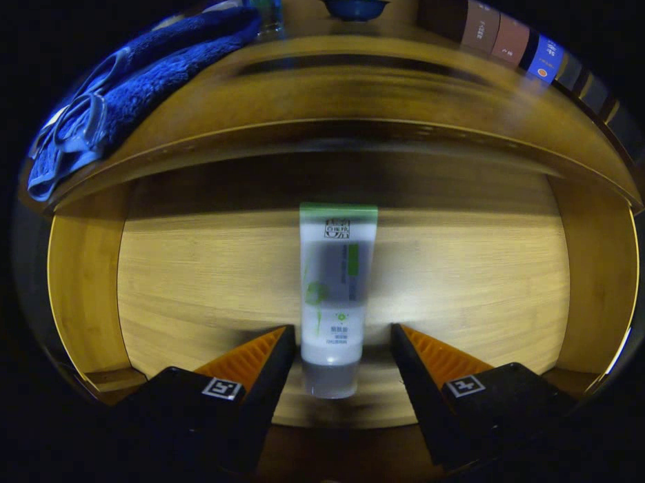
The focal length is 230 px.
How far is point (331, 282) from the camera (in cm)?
12.5
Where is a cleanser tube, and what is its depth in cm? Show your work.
Pixel: (339, 225)
Edge pixels: (301, 299), (366, 302)
Span in the image = √((366 − 301)² + (302 − 299)²) = 65 px
Actual span ≈ 3.8 cm
Depth = focal length × actual span ÷ span in the image = 230 × 3.8 ÷ 65 = 13.4 cm
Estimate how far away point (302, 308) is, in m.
0.130
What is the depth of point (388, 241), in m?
0.151
